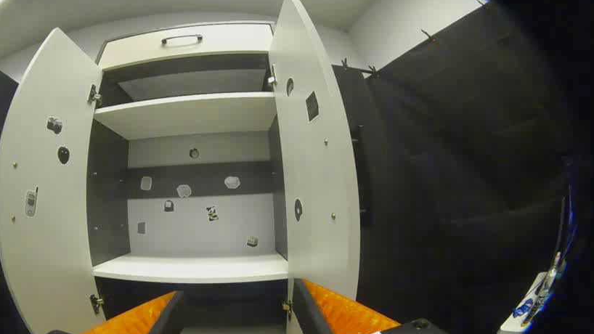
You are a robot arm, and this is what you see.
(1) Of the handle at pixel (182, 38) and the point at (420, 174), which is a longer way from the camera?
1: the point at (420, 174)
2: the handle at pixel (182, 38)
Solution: 1
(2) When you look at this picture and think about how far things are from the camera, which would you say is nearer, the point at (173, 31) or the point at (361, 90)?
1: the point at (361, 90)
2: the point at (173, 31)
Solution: 2
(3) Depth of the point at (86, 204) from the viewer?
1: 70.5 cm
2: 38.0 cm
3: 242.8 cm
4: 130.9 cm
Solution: 2
